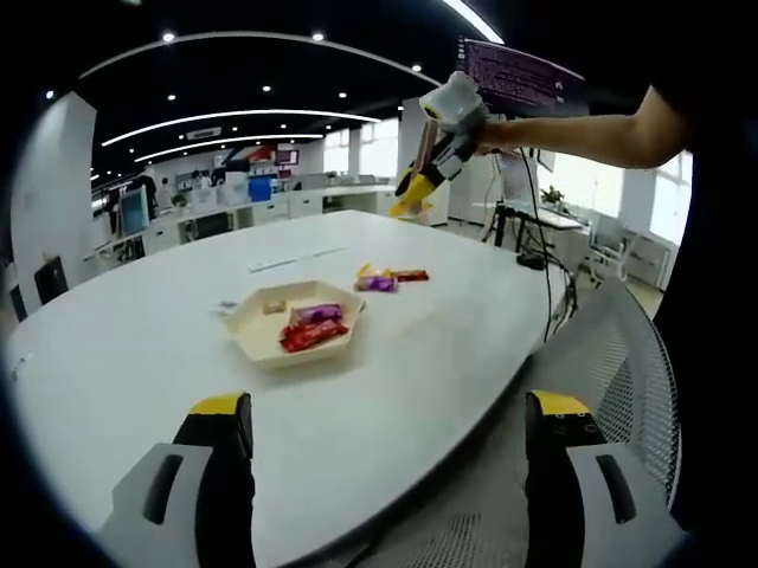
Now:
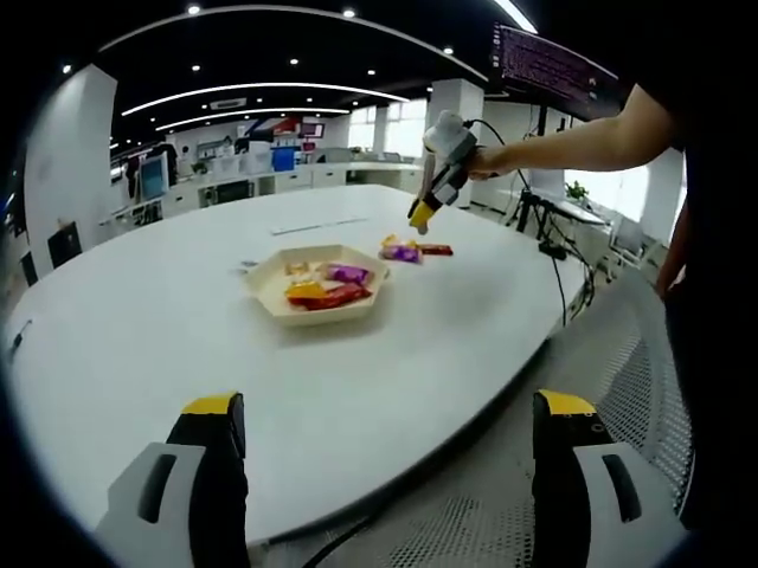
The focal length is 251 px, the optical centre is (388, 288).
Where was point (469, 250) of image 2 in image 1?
[446, 271]
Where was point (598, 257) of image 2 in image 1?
[579, 259]
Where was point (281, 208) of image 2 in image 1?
[259, 242]
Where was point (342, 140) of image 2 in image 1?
[318, 165]
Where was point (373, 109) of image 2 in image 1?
[346, 132]
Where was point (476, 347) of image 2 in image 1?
[455, 374]
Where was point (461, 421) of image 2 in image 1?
[443, 451]
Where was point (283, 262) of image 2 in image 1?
[261, 301]
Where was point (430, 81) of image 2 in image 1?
[400, 99]
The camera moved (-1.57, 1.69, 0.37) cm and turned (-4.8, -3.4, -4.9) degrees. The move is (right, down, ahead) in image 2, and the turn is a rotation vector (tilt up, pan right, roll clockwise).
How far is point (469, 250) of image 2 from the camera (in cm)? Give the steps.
Match in image 1: (446, 271)
Lens distortion: small
With the camera's turn undone = (446, 271) rotated by (4.8, 3.4, 4.9) degrees = (465, 255)
Parallax in y = 255 − 250 = 5 px, too small to triangulate
Depth by eye ≈ 56.8 cm
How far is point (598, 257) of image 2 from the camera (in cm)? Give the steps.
Match in image 1: (579, 259)
Lens distortion: too large to triangulate
Depth by eye ≈ 182.2 cm
